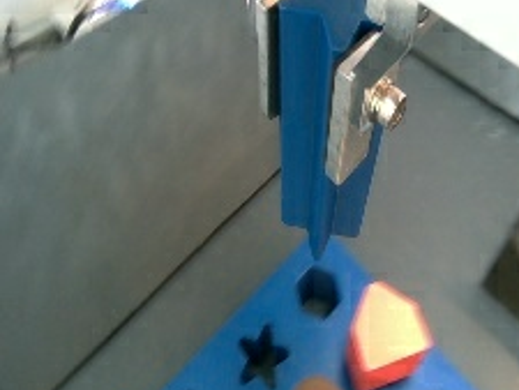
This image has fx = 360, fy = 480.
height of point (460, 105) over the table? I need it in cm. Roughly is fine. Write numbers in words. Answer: zero centimetres
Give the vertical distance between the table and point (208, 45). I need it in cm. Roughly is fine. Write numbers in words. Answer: twelve centimetres
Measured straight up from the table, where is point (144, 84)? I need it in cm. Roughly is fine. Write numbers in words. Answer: twelve centimetres
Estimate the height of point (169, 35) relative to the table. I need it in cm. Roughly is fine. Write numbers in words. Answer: thirteen centimetres
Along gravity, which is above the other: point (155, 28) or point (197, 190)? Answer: point (155, 28)
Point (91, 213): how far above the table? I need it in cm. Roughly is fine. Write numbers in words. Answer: seven centimetres
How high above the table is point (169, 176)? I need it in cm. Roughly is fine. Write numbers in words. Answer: six centimetres
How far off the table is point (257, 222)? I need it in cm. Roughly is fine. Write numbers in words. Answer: zero centimetres
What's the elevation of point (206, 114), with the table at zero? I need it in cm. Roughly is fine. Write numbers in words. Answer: eight centimetres
